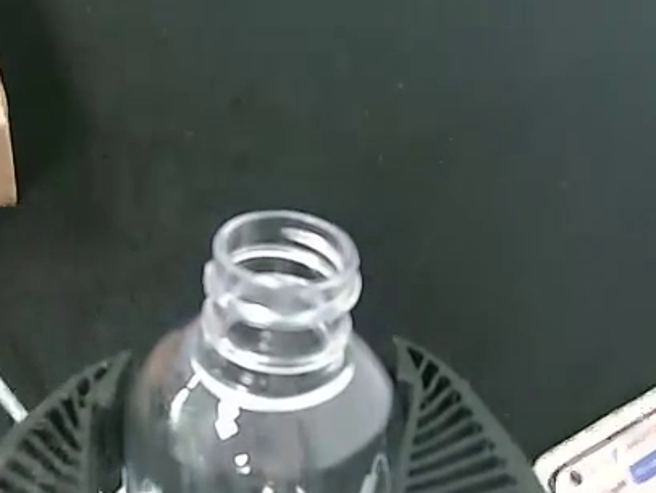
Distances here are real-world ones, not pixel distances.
Point [364, 256] lies at a distance from point [290, 47] of about 0.089 m.
Along the camera's viewing axis, point [364, 256] is 0.269 m out.
Comparing point [196, 222] with point [290, 47], the nearer to the camera is point [196, 222].
